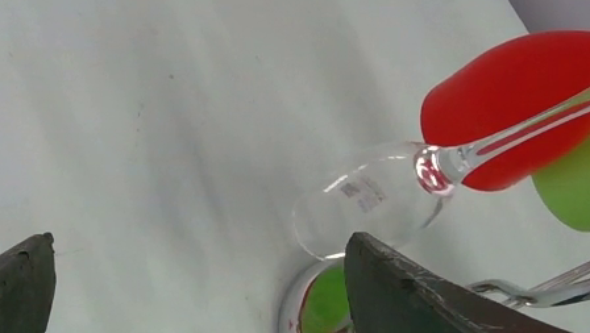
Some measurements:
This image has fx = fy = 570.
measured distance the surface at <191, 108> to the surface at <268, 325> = 0.21 meters
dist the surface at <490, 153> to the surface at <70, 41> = 0.36 meters
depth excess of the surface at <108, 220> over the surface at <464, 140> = 0.07 meters
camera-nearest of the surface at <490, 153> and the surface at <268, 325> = The surface at <490, 153>
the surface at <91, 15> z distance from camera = 0.51 meters
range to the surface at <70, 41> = 0.49 meters
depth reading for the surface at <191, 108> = 0.52 meters
